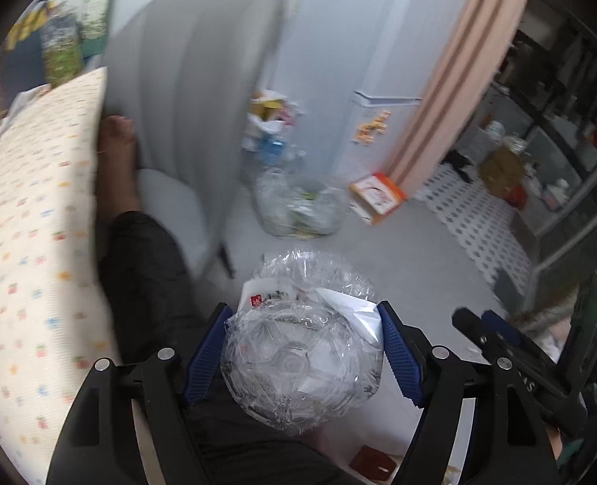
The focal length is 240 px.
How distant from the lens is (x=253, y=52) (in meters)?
0.238

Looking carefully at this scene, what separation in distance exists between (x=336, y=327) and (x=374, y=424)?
0.903 meters

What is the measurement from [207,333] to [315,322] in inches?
1.85

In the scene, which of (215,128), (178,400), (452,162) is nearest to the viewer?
(178,400)

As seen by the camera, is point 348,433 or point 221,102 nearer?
point 221,102

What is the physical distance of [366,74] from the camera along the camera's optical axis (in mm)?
618

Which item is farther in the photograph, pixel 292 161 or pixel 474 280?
pixel 474 280

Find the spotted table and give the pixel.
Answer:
(32, 243)

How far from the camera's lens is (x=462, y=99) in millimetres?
713

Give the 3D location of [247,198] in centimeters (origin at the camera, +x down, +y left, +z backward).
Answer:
(-20.3, 23.4, -108.7)

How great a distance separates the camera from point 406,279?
103.7 cm

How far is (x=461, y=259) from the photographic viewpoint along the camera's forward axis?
119.2 cm

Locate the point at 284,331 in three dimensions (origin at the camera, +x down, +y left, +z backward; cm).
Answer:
(3.9, 0.6, -10.1)

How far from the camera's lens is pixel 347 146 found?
0.853m

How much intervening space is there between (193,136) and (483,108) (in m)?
2.452

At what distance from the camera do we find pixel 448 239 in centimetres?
124.9

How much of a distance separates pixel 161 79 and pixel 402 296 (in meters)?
1.142

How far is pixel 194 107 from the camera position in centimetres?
37.3
